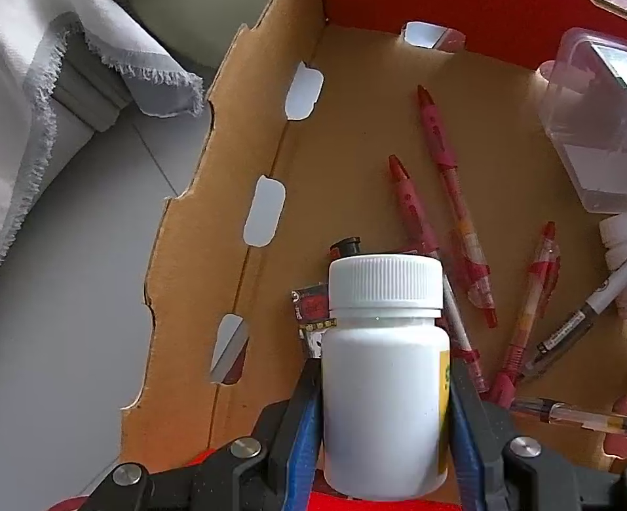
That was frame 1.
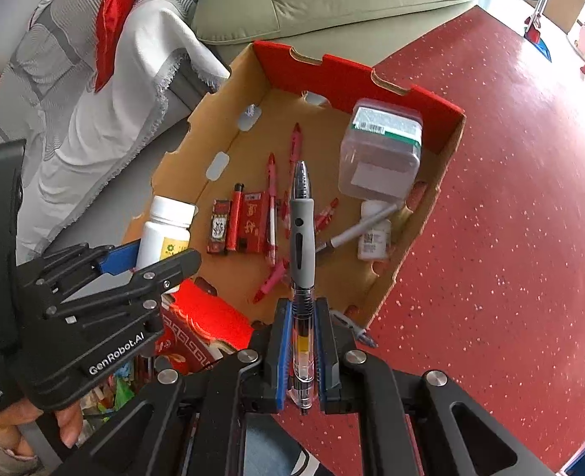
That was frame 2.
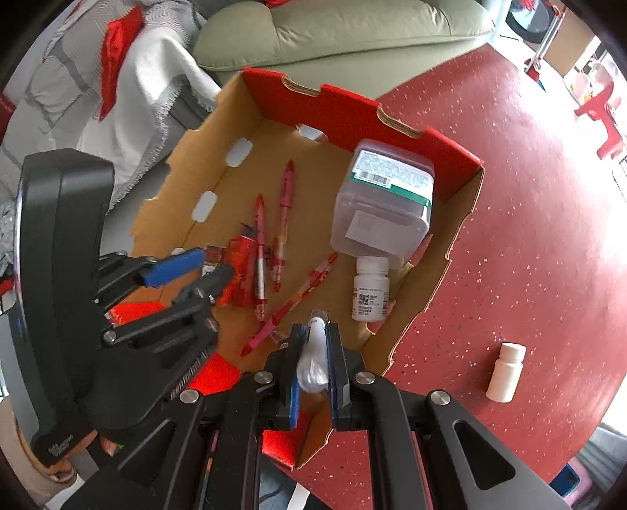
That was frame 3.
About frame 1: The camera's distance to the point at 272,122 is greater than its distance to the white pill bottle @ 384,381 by 4.5 inches.
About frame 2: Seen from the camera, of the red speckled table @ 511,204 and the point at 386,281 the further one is the red speckled table @ 511,204.
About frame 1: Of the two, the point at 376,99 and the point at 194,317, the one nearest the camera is the point at 194,317.
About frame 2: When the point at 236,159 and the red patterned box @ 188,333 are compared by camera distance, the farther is the point at 236,159.
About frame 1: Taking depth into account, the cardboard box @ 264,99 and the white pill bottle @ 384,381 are 5.7 inches apart.
